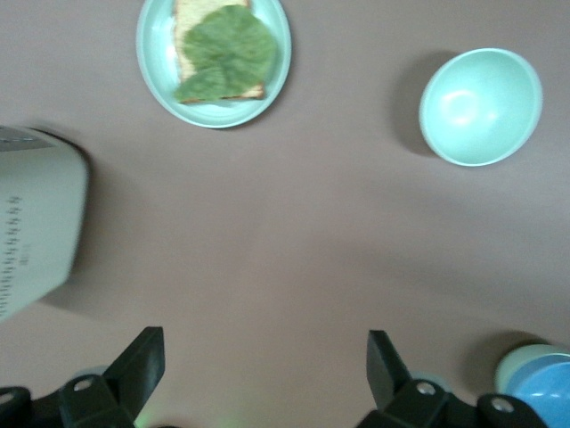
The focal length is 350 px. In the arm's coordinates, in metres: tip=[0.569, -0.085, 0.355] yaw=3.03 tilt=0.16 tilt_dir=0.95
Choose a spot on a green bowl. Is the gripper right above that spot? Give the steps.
Green bowl: at (482, 100)
Going straight down, the gripper lands at: (300, 204)
Gap right in the image ≈ 0.240 m
Gap up in the image ≈ 0.141 m
Image right, in the arm's axes = (cos(yaw), sin(yaw)) = (cos(3.03), sin(3.03)) = (-0.994, 0.111)
Image up, in the arm's axes = (-sin(yaw), cos(yaw)) = (-0.111, -0.994)
Move = gap right · image right + gap up · image up = 0.240 · (-0.994, 0.111) + 0.141 · (-0.111, -0.994) = (-0.254, -0.114) m
Target = tip + move = (0.569, -0.085) + (-0.254, -0.114) = (0.315, -0.199) m
Distance to move = √((-0.254)² + (-0.114)²) = 0.278 m
Lined up (within 0.02 m)? 0.278 ≥ 0.02, so no
